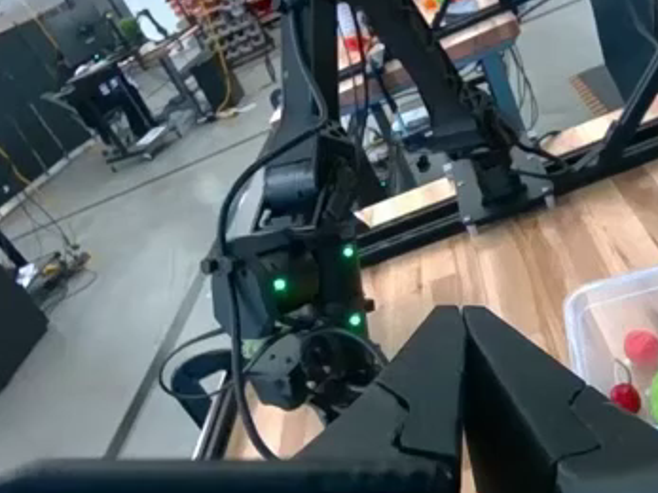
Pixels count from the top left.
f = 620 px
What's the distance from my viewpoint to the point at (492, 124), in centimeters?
71.3 centimeters
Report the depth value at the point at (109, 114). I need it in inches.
194.5 inches
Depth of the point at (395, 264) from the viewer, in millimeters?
800 millimeters
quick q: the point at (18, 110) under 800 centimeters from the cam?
Yes
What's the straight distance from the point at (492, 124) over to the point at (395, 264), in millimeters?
219 millimeters
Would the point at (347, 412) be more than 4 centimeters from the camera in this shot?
Yes
